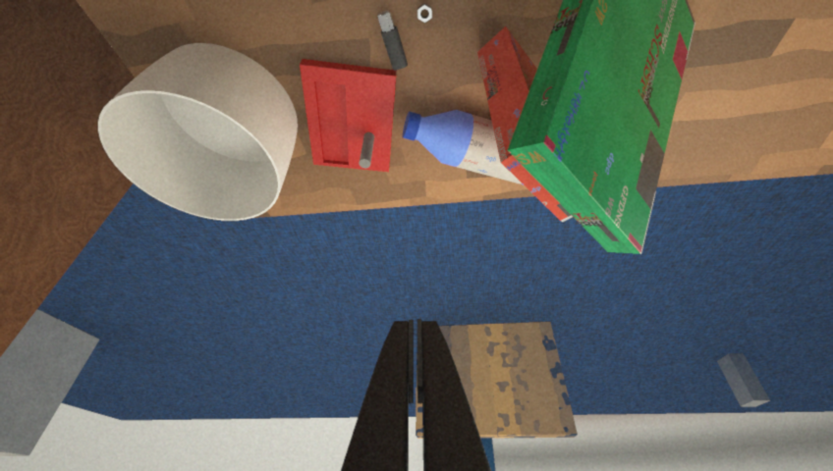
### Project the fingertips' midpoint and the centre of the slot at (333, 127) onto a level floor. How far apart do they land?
approx. 176mm

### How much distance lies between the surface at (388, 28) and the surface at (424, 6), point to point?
approx. 39mm

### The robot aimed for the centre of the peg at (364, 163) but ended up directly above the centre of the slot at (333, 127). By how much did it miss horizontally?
approx. 44mm

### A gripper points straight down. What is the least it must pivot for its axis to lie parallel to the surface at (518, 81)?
approx. 0°

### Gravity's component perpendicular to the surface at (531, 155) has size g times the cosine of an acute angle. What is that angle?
approx. 31°

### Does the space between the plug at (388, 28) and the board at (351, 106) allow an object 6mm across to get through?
no

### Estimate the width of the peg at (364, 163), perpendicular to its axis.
approx. 13mm

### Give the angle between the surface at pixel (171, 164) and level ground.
approx. 88°

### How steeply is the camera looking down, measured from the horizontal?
approx. 39°

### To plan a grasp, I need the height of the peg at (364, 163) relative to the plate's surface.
approx. 52mm

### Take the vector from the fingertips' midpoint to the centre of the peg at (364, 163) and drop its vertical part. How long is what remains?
approx. 166mm

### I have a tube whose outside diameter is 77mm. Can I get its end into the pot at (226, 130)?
yes

